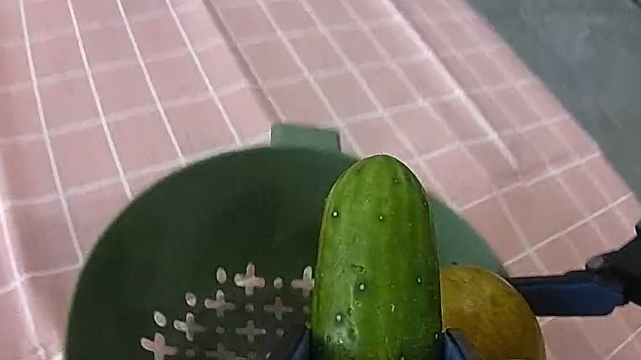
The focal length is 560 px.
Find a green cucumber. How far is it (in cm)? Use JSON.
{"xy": [377, 299], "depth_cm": 13.6}
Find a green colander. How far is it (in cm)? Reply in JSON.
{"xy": [170, 262], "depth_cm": 23.4}
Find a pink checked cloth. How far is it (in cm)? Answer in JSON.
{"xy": [5, 97], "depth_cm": 28.9}
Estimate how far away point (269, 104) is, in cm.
36.0
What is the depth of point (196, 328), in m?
0.260
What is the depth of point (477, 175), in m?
0.394
